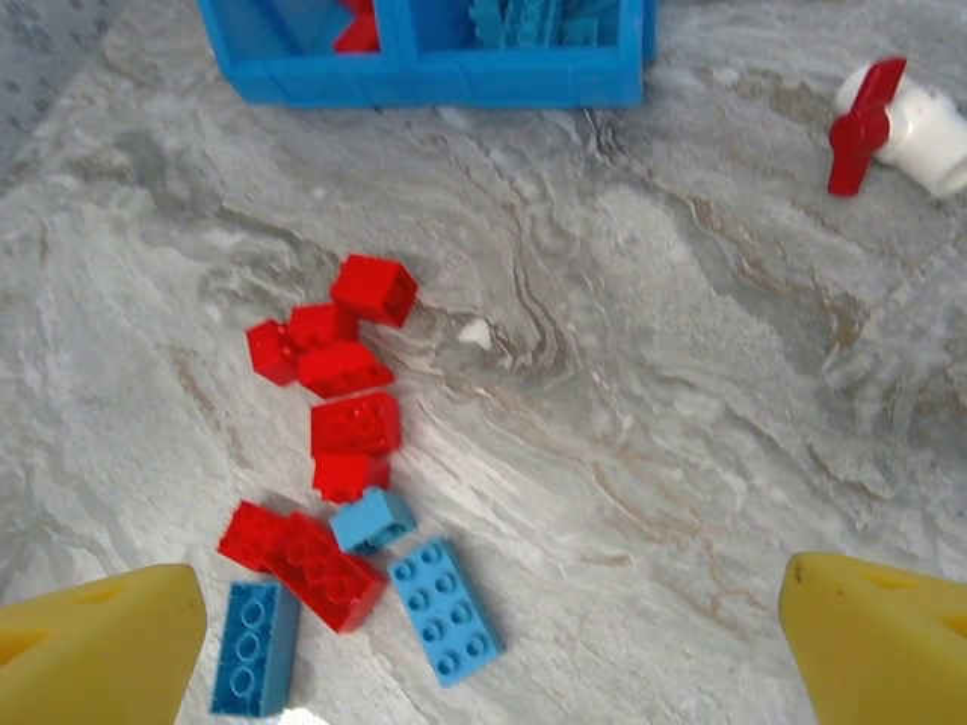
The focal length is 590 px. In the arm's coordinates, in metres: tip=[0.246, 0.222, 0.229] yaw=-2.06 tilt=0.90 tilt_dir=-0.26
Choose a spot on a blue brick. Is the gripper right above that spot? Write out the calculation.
Blue brick: pixel (458, 635)
Where the gripper would land: (614, 613)
Offset right in the picture ≈ -0.072 m
Offset up in the picture ≈ -0.009 m
Picture right, in the arm's axes = (cos(yaw), sin(yaw)) = (cos(-2.06), sin(-2.06)) = (-0.470, -0.883)
Picture up, in the arm's axes = (-sin(yaw), cos(yaw)) = (0.883, -0.470)
Move = offset right × picture right + offset up × picture up = -0.072 × (-0.470, -0.883) + (-0.009) × (0.883, -0.470) = (0.026, 0.068) m
New position = tip + move = (0.246, 0.222) + (0.026, 0.068) = (0.272, 0.290) m
Length of the move = √(0.026² + 0.068²) = 0.073 m
Lined up (within 0.02 m)? 0.073 ≥ 0.02, so no
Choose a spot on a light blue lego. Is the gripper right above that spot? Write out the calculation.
Light blue lego: pixel (253, 672)
Where the gripper would land: (614, 613)
Offset right in the picture ≈ -0.181 m
Offset up in the picture ≈ -0.026 m
Picture right, in the arm's axes = (cos(yaw), sin(yaw)) = (cos(-2.06), sin(-2.06)) = (-0.470, -0.883)
Picture up, in the arm's axes = (-sin(yaw), cos(yaw)) = (0.883, -0.470)
Move = offset right × picture right + offset up × picture up = -0.181 × (-0.470, -0.883) + (-0.026) × (0.883, -0.470) = (0.062, 0.172) m
New position = tip + move = (0.246, 0.222) + (0.062, 0.172) = (0.308, 0.394) m
Length of the move = √(0.062² + 0.172²) = 0.183 m
Lined up (within 0.02 m)? 0.183 ≥ 0.02, so no
